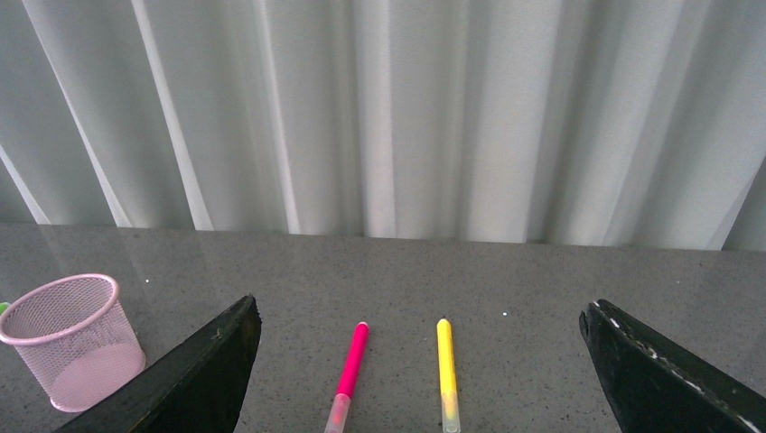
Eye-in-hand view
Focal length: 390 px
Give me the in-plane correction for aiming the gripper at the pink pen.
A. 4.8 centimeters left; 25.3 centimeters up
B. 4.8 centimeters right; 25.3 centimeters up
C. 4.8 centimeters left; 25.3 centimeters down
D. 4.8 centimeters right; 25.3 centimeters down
C
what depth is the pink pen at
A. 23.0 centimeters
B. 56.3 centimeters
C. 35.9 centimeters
C
